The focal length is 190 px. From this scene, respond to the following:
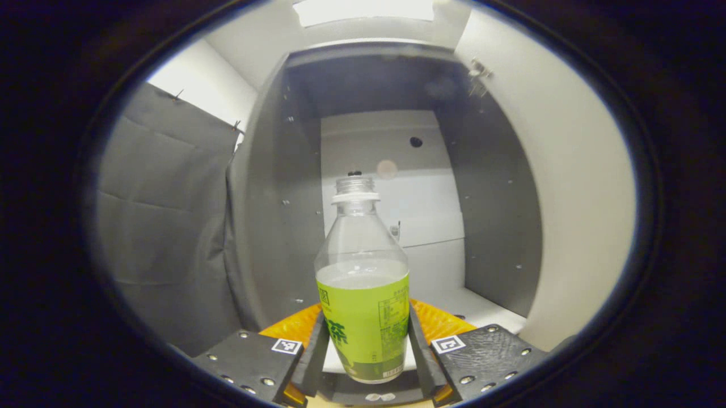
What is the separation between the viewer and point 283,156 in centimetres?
25.5

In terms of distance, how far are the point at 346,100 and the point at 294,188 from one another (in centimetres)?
34.6

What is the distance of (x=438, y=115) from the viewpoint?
47.8cm

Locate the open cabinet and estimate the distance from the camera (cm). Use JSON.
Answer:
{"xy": [488, 226], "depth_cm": 32.4}

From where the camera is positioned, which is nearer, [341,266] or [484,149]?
[341,266]

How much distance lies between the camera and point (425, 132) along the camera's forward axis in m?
0.50

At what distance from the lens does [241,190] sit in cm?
15.5

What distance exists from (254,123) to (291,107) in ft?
0.50

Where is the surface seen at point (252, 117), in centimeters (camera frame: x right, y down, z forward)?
(-13.9, -12.9, 17.1)

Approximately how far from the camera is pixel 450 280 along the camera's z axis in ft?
1.42

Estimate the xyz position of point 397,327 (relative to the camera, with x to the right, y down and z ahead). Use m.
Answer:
(0.022, 0.088, 0.091)

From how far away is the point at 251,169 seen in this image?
170 mm

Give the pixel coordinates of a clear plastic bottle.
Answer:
(363, 283)

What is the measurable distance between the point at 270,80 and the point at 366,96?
306 mm

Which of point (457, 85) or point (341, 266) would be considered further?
point (457, 85)

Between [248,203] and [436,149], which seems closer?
[248,203]

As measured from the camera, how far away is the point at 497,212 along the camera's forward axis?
0.29 metres

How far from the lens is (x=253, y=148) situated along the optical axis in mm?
173

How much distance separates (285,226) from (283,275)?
0.08 m
